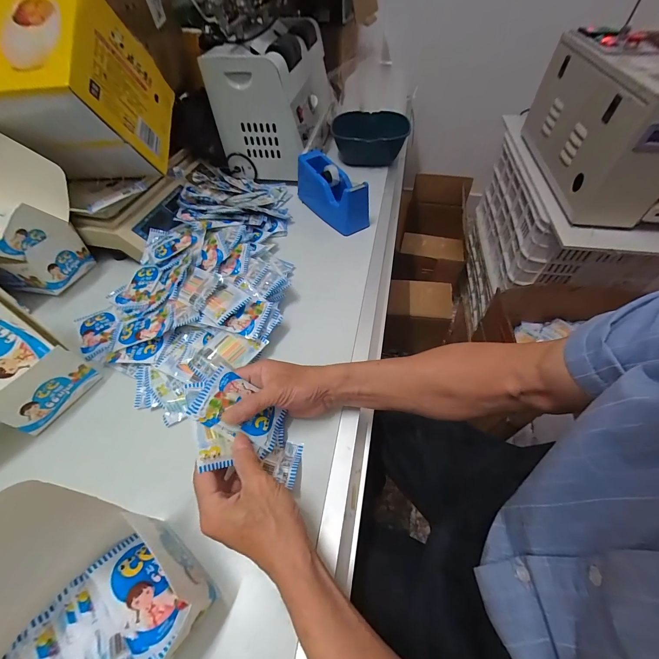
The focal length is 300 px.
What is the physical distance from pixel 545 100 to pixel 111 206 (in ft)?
3.922

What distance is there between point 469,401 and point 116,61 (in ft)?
2.355

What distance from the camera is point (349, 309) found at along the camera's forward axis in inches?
25.54

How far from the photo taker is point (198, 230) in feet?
1.812

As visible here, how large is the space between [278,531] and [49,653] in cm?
20.4

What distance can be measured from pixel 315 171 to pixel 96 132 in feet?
1.289

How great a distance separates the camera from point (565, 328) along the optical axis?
963 mm

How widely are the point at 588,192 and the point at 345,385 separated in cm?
72.5

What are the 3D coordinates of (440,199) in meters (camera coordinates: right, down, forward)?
(0.601, -0.703, 1.642)

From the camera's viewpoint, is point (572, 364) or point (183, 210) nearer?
point (572, 364)

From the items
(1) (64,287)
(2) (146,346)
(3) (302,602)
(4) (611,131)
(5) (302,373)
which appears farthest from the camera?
(4) (611,131)

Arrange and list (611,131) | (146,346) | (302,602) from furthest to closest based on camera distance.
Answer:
(611,131) → (146,346) → (302,602)

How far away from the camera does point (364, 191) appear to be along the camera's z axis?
23.73 inches

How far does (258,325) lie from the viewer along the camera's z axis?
450 mm

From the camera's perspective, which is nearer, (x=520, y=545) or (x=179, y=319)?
(x=520, y=545)

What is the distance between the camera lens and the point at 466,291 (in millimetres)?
1413

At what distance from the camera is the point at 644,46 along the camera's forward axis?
2.219 feet

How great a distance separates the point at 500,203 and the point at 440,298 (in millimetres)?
455

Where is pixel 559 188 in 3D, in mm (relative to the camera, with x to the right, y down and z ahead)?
(586, -360, 774)

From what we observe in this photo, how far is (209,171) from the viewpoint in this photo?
2.439ft

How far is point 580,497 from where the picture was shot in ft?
0.771

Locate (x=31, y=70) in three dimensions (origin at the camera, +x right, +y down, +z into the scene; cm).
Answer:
(-41.1, -35.7, 41.8)

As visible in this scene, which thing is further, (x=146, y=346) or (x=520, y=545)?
(x=146, y=346)
